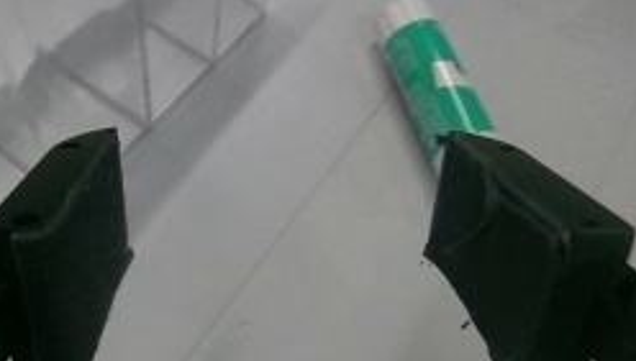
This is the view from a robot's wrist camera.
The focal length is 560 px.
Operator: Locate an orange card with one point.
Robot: There isn't an orange card in this view.
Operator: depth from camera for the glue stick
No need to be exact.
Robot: 221 millimetres.
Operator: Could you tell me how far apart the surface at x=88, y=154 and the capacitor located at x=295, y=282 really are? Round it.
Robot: I can't see the capacitor here.
